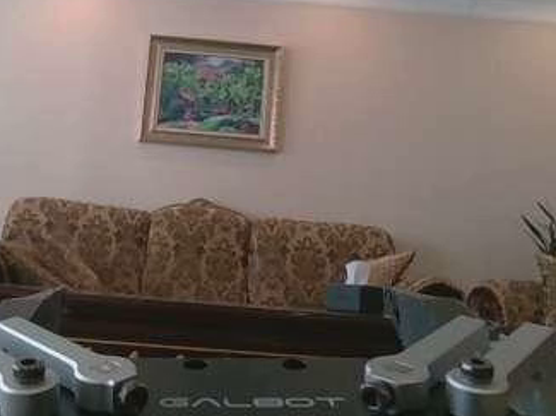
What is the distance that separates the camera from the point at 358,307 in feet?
6.562

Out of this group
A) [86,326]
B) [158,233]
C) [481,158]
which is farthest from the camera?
[481,158]

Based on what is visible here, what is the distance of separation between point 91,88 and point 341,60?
1483 mm

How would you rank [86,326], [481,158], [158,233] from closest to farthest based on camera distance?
[86,326] < [158,233] < [481,158]

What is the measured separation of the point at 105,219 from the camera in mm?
3412

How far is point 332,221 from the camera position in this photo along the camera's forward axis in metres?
3.861

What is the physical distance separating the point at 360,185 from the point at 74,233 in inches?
63.78

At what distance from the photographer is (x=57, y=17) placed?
378.3 cm

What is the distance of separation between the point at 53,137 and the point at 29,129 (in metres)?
0.148

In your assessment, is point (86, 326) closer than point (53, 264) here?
Yes

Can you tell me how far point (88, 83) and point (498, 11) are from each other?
99.45 inches

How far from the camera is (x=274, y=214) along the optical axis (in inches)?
150.54

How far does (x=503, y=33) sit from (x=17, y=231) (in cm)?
306.0

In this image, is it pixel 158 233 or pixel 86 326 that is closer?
pixel 86 326

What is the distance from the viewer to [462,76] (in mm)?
4087

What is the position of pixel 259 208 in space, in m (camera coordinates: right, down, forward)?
(-0.114, -0.005, 3.816)

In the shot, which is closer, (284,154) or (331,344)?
(331,344)

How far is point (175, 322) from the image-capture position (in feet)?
5.261

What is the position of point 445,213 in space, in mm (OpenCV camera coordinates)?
(936, 20, 3954)

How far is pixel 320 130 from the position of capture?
392.1 cm

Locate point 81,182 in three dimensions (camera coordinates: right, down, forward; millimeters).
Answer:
(-1112, -143, 3692)

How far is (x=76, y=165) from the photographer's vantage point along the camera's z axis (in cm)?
369.8

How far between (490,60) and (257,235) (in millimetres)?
1824
